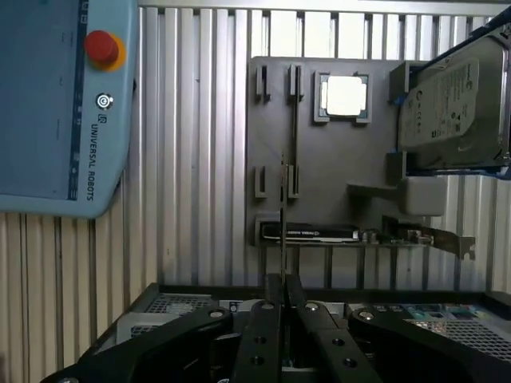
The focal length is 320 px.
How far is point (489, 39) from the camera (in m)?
0.229
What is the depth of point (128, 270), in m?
0.367
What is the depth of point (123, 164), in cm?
33.0
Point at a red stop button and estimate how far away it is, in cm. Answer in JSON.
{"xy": [100, 45], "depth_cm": 29.7}
